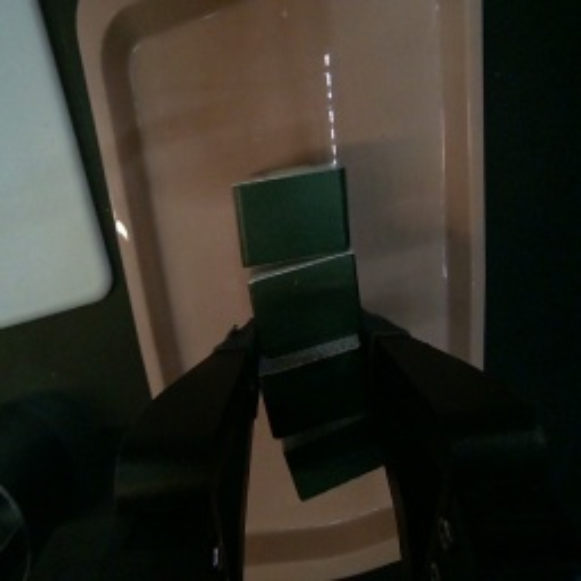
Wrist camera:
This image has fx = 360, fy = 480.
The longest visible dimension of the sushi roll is 33 millimetres.
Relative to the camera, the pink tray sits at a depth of 150 millimetres.
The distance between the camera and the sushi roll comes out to 112 millimetres.
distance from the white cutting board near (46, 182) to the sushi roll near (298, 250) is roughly 115 millimetres
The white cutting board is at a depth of 149 millimetres.
